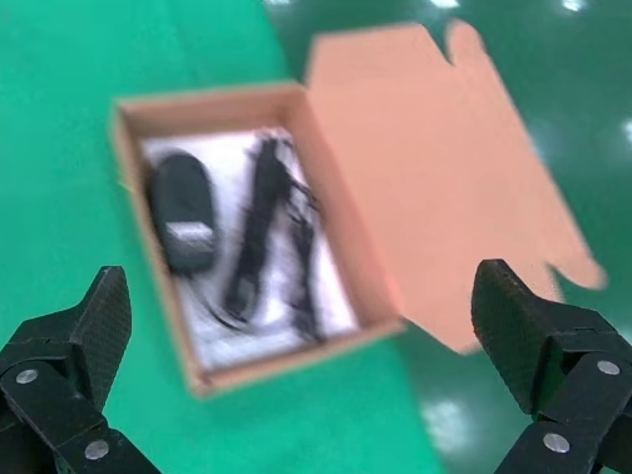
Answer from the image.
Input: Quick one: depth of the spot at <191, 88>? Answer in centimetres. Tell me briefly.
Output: The spot at <191, 88> appears at a camera distance of 53.2cm.
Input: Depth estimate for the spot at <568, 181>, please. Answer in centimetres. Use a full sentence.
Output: The camera sees the spot at <568, 181> at a depth of 66.1cm.
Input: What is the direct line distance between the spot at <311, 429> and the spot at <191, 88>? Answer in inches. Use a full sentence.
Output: The segment joining the spot at <311, 429> and the spot at <191, 88> has a length of 13.3in.
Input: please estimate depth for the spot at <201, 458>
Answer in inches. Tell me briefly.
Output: Measured from the camera, the spot at <201, 458> is 15.8in away.
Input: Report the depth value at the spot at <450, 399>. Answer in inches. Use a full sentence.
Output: Seen from the camera, the spot at <450, 399> lies at a depth of 20.4in.
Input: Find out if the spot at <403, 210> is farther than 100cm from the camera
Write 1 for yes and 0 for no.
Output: 0
